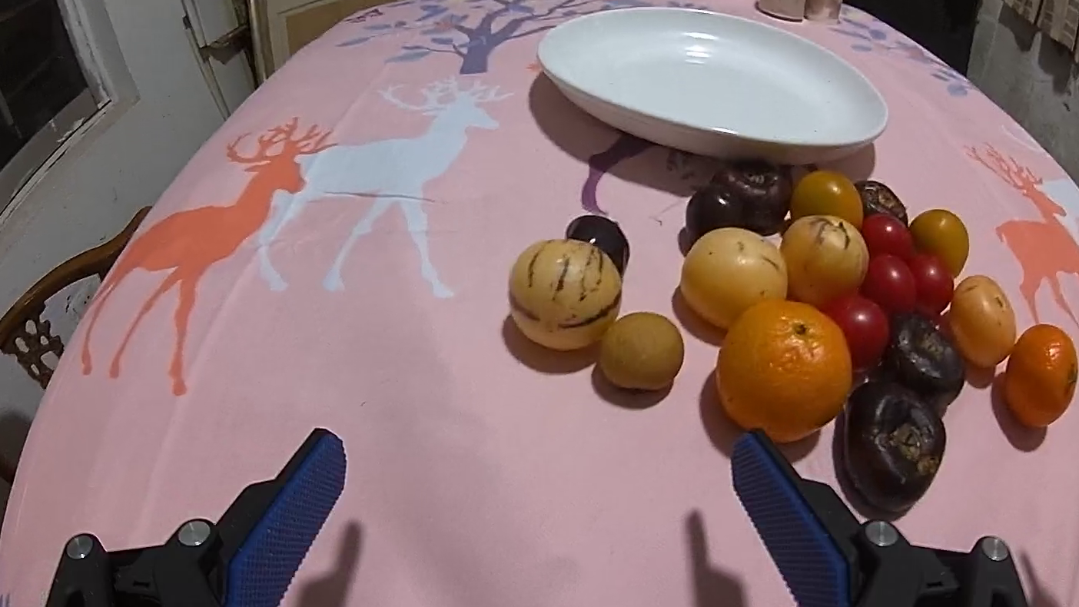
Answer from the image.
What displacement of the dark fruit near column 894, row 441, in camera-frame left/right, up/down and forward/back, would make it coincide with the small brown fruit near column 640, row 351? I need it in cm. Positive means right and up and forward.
-8.4, 3.0, 3.5
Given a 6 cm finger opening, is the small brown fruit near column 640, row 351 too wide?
No.
